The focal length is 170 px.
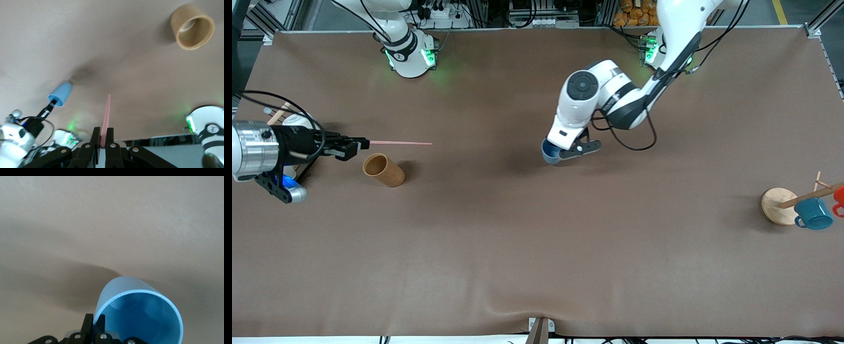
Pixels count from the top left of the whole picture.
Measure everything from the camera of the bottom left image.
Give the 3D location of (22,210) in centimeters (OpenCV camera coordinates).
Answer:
(-12.9, -7.1, 23.7)

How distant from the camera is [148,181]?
24.0 cm

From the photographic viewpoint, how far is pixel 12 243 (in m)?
0.24

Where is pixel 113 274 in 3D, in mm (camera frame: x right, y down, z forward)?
(3, 23, 263)

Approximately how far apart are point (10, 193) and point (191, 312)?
1.105 feet

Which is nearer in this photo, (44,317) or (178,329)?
(178,329)

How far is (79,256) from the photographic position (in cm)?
25.5

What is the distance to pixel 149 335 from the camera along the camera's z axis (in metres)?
0.17

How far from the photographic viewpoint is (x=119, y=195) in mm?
241

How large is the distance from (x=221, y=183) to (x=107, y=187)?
0.16 metres

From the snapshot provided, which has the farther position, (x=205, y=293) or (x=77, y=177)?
(x=205, y=293)

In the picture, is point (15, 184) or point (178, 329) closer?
point (178, 329)

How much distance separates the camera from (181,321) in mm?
134

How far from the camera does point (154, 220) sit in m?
0.25

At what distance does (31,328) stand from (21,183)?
0.745ft

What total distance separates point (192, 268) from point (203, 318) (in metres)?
0.09

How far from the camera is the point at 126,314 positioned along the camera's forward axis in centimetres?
23.1

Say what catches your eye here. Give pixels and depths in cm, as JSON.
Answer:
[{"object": "cup", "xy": [138, 319], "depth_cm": 20.9}]
